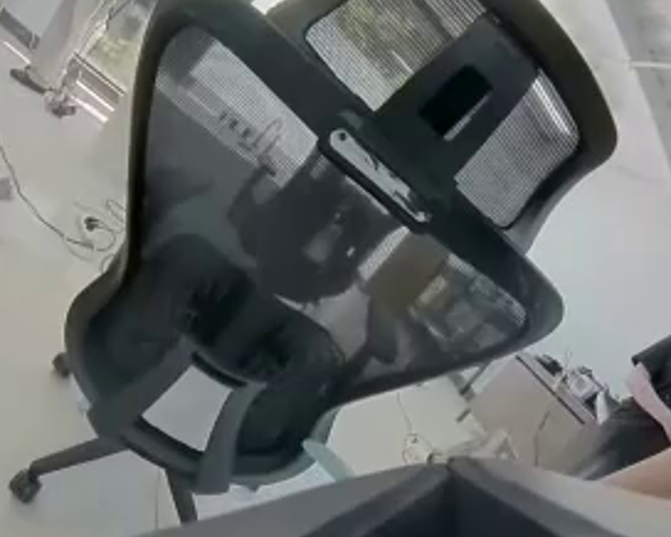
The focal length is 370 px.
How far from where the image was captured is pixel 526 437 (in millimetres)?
3233

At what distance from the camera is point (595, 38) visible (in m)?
2.790

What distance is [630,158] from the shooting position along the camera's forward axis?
3.831 meters

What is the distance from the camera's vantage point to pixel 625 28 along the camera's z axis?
2.185 meters

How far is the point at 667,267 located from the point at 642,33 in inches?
101.24

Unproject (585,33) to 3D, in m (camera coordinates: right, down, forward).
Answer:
(2.419, -2.540, 2.847)

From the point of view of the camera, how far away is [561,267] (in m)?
4.227

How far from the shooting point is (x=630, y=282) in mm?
3344

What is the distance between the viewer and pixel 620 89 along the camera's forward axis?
3065 millimetres

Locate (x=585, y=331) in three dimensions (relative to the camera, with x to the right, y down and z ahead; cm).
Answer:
(284.3, 76.8, 358.3)

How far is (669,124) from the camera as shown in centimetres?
275.7

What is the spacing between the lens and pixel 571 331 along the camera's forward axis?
147.23 inches

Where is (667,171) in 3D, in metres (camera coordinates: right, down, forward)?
(3.768, -1.195, 3.081)

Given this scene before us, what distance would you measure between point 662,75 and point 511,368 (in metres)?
3.551
